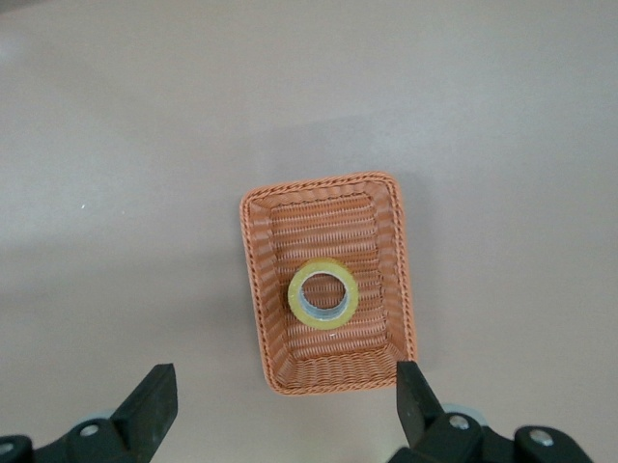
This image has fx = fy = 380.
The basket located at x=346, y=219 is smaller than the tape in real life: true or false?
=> false
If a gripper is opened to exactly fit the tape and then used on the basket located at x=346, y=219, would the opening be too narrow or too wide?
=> too narrow
